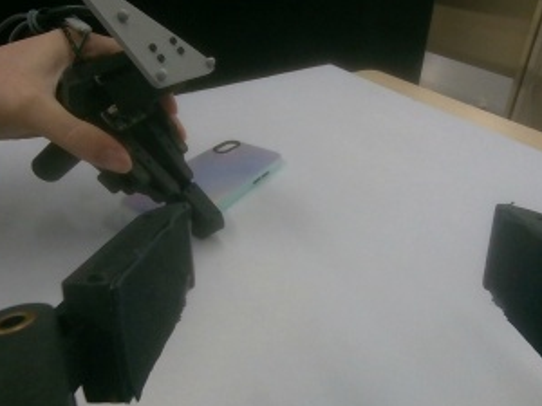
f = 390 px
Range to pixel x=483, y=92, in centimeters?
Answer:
approx. 219.1 centimeters
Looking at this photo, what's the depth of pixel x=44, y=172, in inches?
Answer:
approx. 11.7 inches
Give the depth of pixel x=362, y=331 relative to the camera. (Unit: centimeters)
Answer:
approx. 23.0 centimeters
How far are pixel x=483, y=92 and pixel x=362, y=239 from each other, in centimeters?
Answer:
approx. 233.0 centimeters
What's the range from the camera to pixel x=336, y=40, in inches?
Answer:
approx. 58.9 inches
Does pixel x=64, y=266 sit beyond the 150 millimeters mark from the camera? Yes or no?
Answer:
yes
